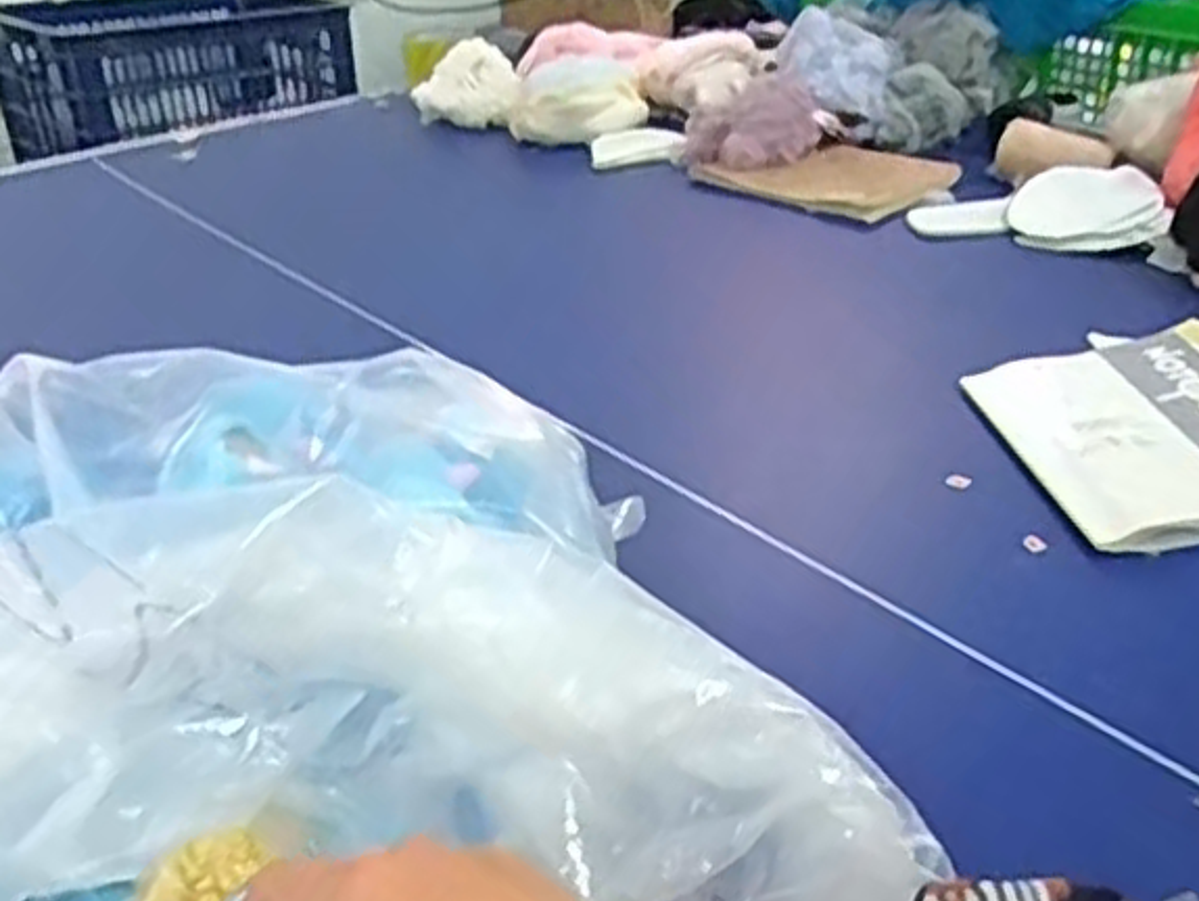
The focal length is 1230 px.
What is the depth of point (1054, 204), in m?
1.01
